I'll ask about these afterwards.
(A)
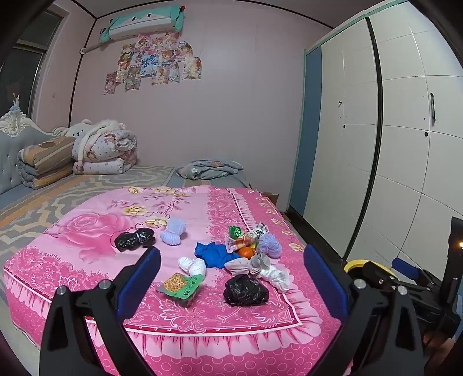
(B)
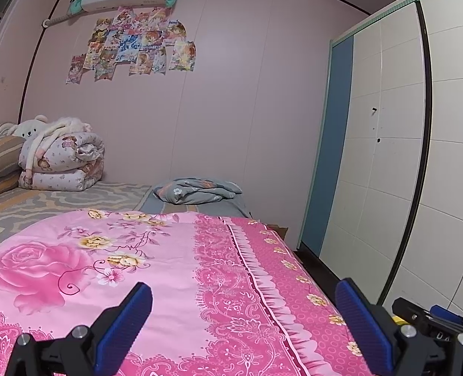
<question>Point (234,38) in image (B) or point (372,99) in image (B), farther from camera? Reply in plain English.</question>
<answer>Point (234,38) in image (B) is further away.</answer>
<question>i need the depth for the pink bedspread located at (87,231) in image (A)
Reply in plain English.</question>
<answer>16.0 inches.</answer>
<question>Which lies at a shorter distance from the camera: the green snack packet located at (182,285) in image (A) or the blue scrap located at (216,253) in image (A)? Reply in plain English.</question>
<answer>The green snack packet is closer to the camera.</answer>
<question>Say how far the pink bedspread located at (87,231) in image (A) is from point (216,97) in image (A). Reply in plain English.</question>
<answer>About 68.2 inches.</answer>
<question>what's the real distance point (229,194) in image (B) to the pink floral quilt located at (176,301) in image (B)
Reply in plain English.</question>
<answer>Straight line: 47.6 inches.</answer>
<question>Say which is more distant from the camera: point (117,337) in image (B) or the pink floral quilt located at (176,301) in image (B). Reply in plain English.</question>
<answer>That's the pink floral quilt located at (176,301) in image (B).</answer>
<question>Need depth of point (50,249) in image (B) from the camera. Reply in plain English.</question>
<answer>Its depth is about 17.2 inches.</answer>
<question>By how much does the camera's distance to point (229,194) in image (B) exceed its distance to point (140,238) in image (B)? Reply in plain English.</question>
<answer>36.8 inches more distance.</answer>
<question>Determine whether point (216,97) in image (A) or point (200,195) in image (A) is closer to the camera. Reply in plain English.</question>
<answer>Point (200,195) in image (A).</answer>
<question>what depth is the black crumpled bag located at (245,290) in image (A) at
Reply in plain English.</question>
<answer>The camera is 10.6 inches from the black crumpled bag located at (245,290) in image (A).</answer>
